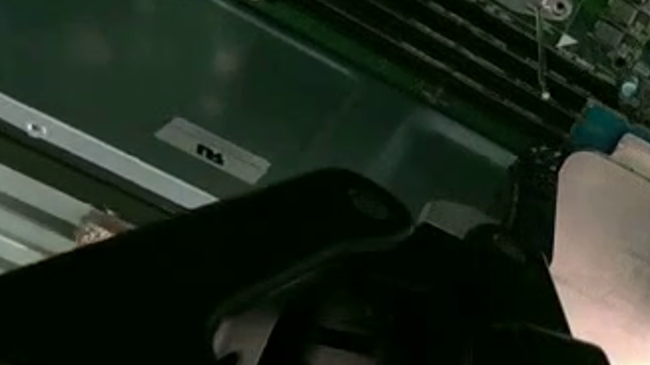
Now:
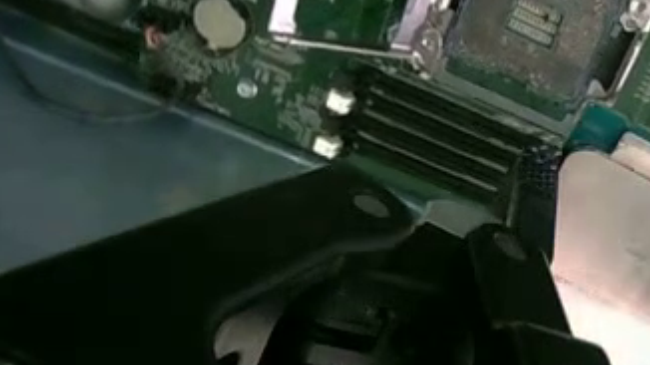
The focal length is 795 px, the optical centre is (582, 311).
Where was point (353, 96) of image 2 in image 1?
out of view
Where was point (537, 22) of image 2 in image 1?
out of view
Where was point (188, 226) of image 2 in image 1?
on the gripper
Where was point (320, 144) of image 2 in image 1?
out of view
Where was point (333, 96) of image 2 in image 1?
out of view
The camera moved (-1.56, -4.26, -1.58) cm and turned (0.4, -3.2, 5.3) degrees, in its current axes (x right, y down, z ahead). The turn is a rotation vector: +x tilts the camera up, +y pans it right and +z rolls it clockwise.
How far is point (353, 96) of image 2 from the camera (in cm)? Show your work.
In image 1: out of view, so can't triangulate
Estimated depth: about 31.6 cm
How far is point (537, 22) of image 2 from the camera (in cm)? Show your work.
In image 1: out of view, so can't triangulate
Estimated depth: about 30.8 cm
